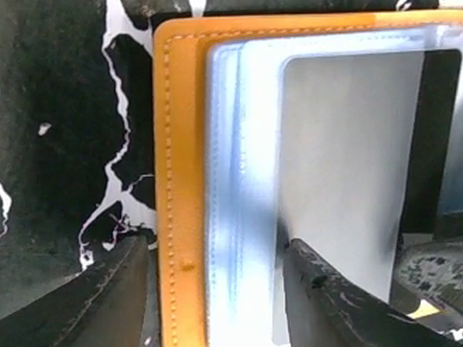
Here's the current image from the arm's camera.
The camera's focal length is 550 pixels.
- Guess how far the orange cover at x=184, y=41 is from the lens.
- Approx. 133 millimetres.
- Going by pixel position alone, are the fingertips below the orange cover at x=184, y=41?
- Yes.
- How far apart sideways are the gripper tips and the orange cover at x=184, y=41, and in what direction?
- Left 7 millimetres.
